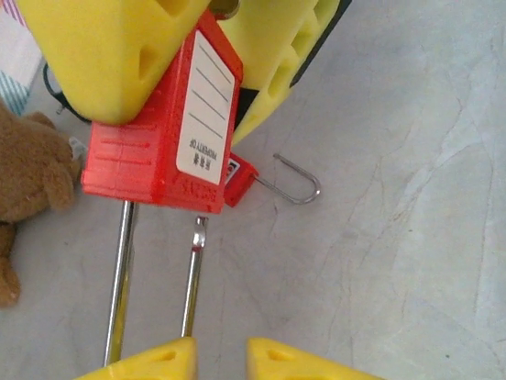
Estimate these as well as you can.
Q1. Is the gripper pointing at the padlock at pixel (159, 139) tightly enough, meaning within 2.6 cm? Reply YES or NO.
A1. NO

